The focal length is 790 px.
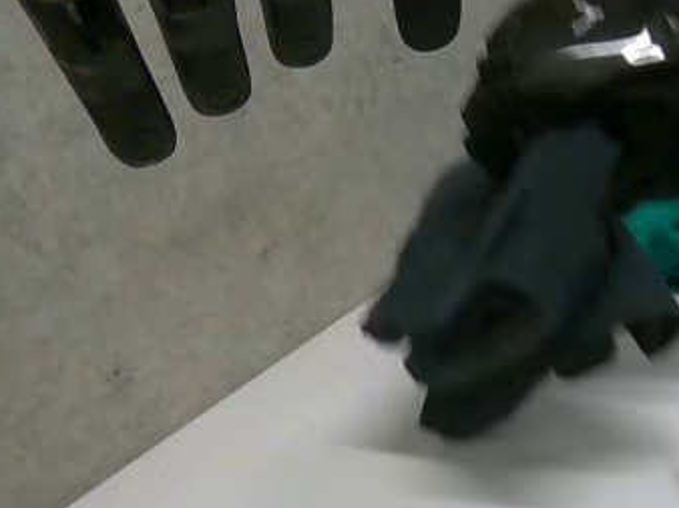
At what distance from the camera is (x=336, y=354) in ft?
2.595

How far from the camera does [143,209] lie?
76.7 cm

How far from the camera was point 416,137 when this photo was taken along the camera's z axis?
40.44 inches

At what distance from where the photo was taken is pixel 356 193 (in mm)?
949

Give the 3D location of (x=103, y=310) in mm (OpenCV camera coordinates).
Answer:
(-207, 52, 731)

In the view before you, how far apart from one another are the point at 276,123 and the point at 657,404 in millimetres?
541

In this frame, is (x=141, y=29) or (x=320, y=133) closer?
(x=141, y=29)

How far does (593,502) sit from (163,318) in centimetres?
48.1

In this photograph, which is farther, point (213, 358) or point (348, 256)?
point (348, 256)

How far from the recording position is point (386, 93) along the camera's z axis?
99.7cm

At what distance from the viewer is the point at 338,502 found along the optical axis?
50.4cm

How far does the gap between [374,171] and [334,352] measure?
0.880 feet

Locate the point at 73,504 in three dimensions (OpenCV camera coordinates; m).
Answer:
(-0.224, 0.214, 0.687)

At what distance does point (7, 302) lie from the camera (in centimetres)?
67.9

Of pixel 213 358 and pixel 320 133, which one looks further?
pixel 320 133

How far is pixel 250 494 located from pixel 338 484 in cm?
7.7

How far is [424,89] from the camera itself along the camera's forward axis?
104.3 cm

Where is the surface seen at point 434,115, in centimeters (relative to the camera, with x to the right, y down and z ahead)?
(12.8, -18.2, 105.5)

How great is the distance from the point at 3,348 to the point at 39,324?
35 mm

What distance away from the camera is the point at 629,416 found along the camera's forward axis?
1.529 feet

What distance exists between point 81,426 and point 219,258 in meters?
0.210
